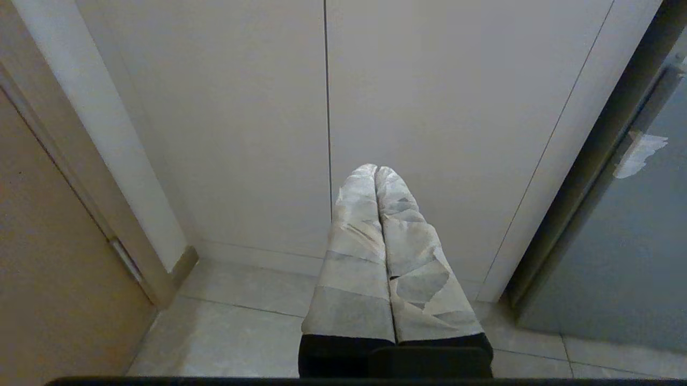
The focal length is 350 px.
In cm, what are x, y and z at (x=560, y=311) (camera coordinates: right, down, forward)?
(70.0, 36.9, 112.1)

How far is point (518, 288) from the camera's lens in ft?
3.980

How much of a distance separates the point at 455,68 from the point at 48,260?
1.038 meters

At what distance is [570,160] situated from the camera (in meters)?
0.871

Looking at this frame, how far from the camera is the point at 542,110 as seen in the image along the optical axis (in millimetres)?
793

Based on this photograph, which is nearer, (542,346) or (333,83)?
(333,83)

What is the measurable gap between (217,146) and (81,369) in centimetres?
69.8

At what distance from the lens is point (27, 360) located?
0.794m

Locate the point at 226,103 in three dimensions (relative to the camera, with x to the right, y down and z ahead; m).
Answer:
(-0.307, -0.247, 0.923)

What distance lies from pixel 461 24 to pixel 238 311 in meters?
1.107

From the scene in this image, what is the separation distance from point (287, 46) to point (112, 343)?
991 millimetres

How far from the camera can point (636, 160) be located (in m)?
0.744

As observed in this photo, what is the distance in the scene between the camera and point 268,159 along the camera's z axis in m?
1.025

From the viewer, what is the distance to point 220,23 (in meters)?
0.784

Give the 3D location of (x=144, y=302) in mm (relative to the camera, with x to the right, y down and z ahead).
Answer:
(-666, 355, 1172)

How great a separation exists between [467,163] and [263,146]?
560mm

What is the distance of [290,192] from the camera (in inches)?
43.30

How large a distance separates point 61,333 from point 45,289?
0.133 metres

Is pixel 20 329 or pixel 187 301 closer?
pixel 20 329

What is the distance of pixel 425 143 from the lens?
89.6cm

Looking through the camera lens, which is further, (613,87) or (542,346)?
(542,346)
